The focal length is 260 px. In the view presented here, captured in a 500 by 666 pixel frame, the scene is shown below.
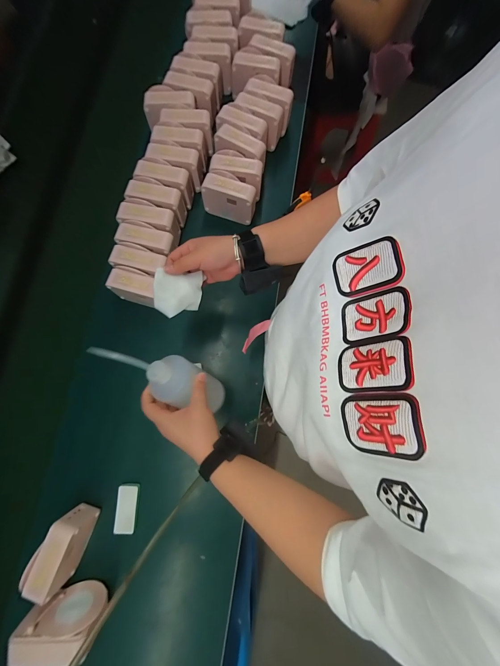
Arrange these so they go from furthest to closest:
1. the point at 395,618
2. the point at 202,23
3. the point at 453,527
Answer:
the point at 202,23 → the point at 395,618 → the point at 453,527

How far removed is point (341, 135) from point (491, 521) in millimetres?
1660

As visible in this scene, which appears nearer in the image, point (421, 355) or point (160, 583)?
point (421, 355)

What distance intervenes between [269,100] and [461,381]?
785 mm

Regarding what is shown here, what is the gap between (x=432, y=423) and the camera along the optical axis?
0.157m

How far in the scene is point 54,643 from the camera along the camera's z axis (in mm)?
430

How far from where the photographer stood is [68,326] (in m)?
0.642

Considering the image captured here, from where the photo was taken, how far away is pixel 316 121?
3.525 feet

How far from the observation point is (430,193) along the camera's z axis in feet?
0.620

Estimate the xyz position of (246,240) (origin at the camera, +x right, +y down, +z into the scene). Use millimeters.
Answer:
(-6, -142, 406)

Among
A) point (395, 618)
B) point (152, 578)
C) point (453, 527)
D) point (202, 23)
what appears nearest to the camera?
point (453, 527)

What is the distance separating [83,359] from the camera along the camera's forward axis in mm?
654

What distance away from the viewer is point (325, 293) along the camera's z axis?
24.9cm

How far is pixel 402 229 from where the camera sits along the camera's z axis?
0.199m

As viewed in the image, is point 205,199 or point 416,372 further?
point 205,199

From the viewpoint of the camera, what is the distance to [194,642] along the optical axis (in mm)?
552

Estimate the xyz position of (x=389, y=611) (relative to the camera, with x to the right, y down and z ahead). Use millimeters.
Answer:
(109, 219, 206)

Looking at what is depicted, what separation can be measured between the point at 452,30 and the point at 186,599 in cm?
246.3

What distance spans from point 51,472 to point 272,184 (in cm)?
89.8

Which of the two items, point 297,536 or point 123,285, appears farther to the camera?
point 123,285

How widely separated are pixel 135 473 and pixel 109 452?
0.269 feet

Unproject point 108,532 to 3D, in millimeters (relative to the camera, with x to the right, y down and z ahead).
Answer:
(-296, 417, 550)

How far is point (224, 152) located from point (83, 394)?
0.680 meters
